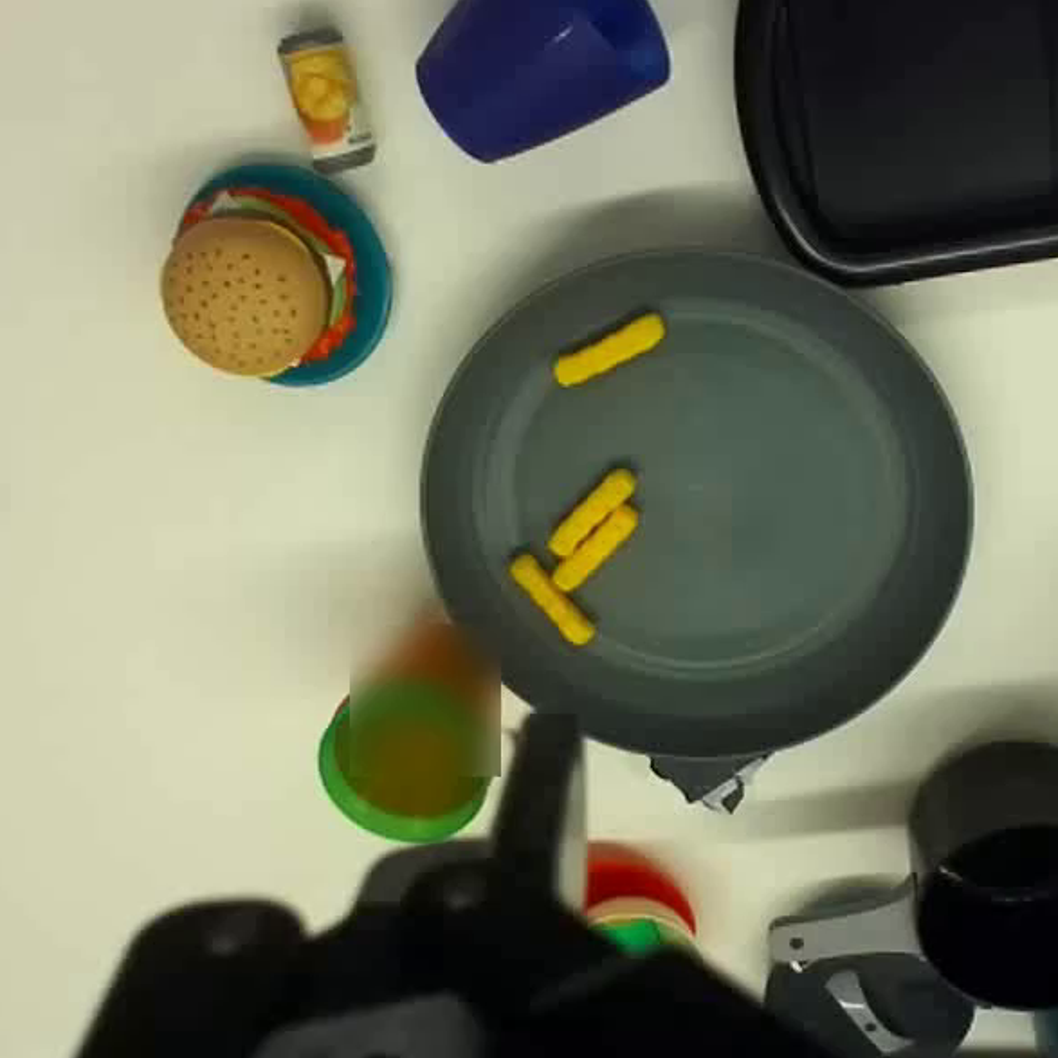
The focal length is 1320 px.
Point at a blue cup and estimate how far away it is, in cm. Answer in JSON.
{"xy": [541, 58], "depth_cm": 48.9}
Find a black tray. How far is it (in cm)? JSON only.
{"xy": [1030, 94], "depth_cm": 54.6}
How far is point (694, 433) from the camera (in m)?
0.62
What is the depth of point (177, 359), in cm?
62.5
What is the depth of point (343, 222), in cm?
58.0
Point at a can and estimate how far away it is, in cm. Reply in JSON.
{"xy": [318, 63], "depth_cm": 54.0}
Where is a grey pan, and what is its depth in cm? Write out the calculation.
Location: (766, 604)
Endpoints: (422, 504), (970, 504)
Span in pixels = 970 - 422 = 548 px
Real span ~ 25.2 cm
Depth = focal length * real span / span in pixels = 1320 * 25.2 / 548 = 60.7 cm
